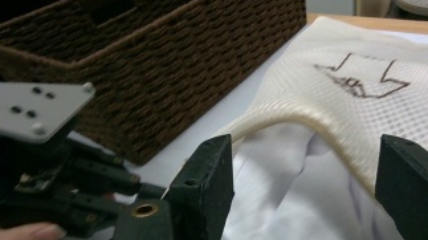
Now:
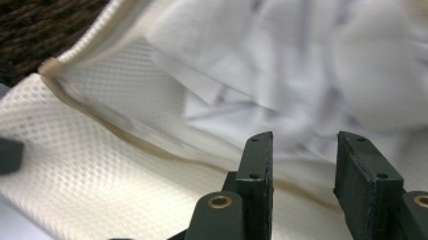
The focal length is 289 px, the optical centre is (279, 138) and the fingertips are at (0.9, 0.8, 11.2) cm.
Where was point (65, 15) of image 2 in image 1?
[166, 109]
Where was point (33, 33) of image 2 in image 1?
[146, 123]
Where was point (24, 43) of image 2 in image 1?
[140, 130]
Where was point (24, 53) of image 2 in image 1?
[140, 137]
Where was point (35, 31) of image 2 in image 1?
[147, 121]
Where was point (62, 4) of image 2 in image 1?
[166, 102]
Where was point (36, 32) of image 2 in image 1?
[148, 122]
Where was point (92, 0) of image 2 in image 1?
[186, 103]
